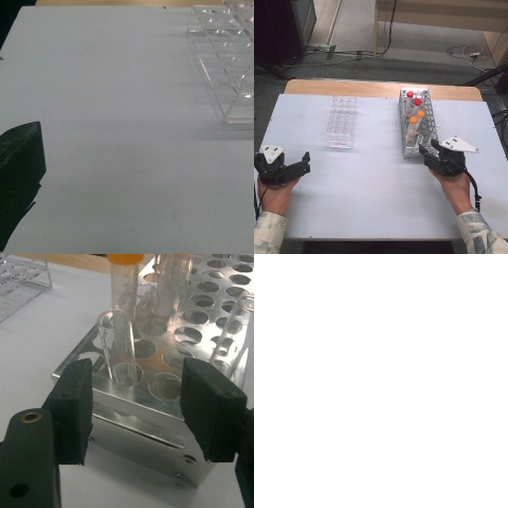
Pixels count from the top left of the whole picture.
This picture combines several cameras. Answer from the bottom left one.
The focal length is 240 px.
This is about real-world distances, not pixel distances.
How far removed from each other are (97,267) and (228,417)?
43.3 centimetres

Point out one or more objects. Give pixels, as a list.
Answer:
- uncapped clear tube (118,347)

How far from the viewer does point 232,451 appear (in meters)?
0.082

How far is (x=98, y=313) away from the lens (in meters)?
0.302

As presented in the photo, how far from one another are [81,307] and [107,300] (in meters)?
0.038

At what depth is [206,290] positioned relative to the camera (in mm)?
196

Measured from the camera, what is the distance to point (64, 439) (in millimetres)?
77

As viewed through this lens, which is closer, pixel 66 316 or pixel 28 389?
pixel 28 389

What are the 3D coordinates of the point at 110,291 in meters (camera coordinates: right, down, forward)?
(-0.024, -0.129, 0.339)

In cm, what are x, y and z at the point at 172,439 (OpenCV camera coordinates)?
(2.6, 3.3, 13.5)

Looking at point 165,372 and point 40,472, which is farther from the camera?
point 165,372

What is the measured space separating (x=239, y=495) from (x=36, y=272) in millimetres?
335

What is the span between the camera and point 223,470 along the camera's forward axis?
174mm

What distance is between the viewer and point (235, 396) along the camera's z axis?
7.6 centimetres

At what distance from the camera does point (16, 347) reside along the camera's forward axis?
0.849 ft

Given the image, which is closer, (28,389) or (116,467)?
(116,467)

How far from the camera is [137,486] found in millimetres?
165

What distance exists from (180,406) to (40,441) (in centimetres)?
7.7
